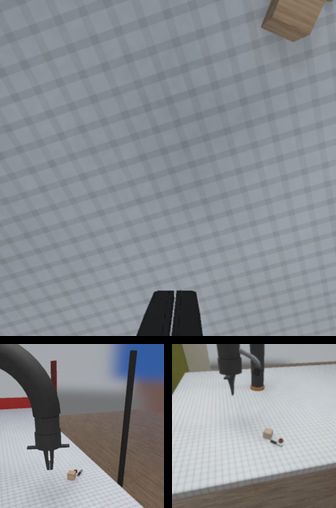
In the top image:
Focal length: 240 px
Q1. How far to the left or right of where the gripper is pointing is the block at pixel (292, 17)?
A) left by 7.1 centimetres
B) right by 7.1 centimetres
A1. B) right by 7.1 centimetres

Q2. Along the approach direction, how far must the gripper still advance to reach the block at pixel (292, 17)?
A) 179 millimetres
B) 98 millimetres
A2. B) 98 millimetres

